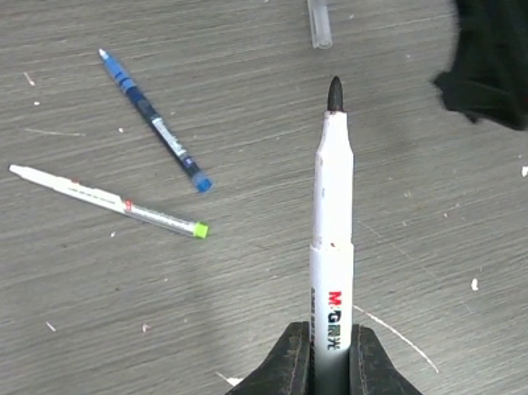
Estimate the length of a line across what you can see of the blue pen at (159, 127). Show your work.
True span ~ 12.1 cm
Edge pixels: (100, 49), (207, 190)
Span in pixels = sqrt((207 - 100)**2 + (190 - 49)**2) = 177 px
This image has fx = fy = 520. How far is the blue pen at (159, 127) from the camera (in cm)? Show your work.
Distance = focal length * true span / span in pixels = 520 * 12.1 / 177 = 35.5 cm
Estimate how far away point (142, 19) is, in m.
0.364
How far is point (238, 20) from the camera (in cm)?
38.1
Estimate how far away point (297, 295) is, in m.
0.362
